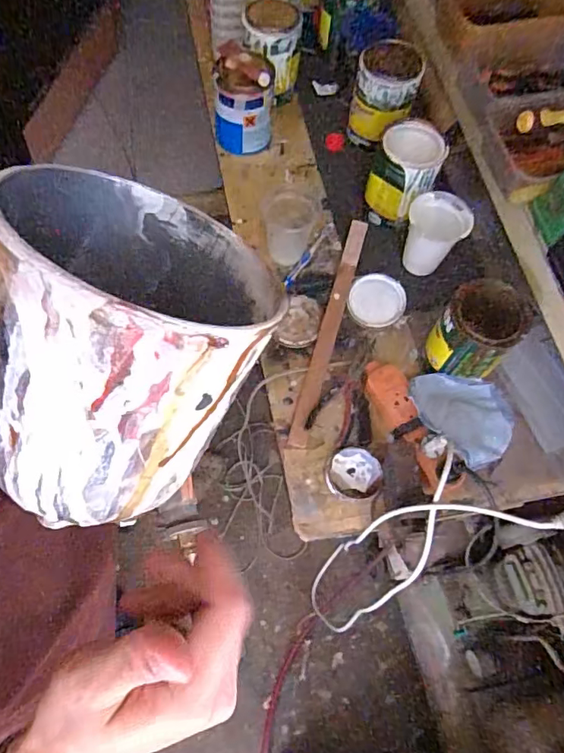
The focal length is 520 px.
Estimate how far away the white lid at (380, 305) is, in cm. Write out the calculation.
Opposite edges: (346, 302), (407, 302)
Physical size ≈ 9.6 cm
Size in the image = 407 − 346 = 61 px
Distance from the camera = focal length × physical size ÷ size in the image = 520 × 9.6 ÷ 61 = 81.8 cm
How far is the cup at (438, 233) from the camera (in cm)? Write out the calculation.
Opposite edges: (432, 190), (432, 273)
Physical size ≈ 12.9 cm
Size in the image = 273 − 190 = 83 px
Distance from the camera = focal length × physical size ÷ size in the image = 520 × 12.9 ÷ 83 = 80.8 cm
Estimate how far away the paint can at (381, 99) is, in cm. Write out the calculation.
Opposite edges: (394, 38), (372, 146)
Physical size ≈ 18.9 cm
Size in the image = √((394 − 372)² + (146 − 38)²) = 110 px
Distance from the camera = focal length × physical size ÷ size in the image = 520 × 18.9 ÷ 110 = 89.3 cm
